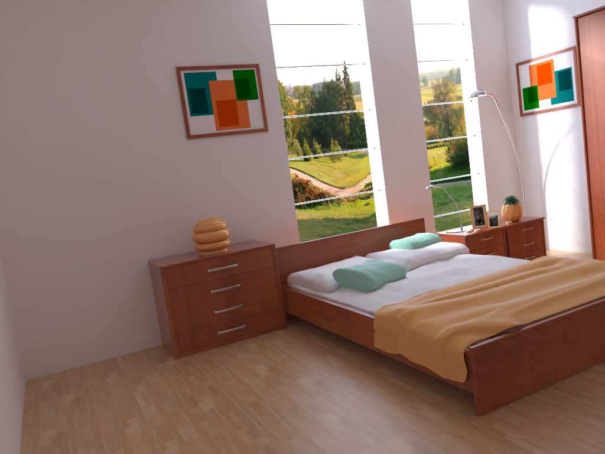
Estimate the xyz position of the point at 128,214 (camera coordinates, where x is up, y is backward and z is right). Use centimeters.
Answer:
(8, -365, -121)

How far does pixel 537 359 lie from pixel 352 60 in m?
5.12

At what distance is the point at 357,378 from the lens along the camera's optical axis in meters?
2.73

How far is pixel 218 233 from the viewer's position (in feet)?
11.8

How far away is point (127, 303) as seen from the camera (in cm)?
367

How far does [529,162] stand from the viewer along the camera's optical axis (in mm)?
5195

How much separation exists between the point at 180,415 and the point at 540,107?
426 centimetres

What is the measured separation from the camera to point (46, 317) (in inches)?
136

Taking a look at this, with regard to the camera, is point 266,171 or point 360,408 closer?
point 360,408

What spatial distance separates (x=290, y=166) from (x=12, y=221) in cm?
365

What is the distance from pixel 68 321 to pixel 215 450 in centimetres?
180

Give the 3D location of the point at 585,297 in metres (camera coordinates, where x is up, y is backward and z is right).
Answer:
(-0.34, -2.56, 1.38)

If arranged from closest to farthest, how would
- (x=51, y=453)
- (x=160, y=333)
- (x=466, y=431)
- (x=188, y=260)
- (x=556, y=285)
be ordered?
(x=466, y=431) < (x=51, y=453) < (x=556, y=285) < (x=188, y=260) < (x=160, y=333)

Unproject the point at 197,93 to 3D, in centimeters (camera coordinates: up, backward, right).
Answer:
(98, -383, -77)

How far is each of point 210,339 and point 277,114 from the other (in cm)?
179

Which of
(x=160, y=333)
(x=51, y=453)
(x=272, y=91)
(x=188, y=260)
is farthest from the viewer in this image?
(x=272, y=91)

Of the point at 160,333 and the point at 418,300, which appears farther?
the point at 160,333

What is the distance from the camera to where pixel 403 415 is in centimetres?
228

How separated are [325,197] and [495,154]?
223 cm

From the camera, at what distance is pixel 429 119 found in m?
6.90

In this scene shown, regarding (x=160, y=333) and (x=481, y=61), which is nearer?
(x=160, y=333)

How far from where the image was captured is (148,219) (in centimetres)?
372

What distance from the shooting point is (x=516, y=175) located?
532 centimetres
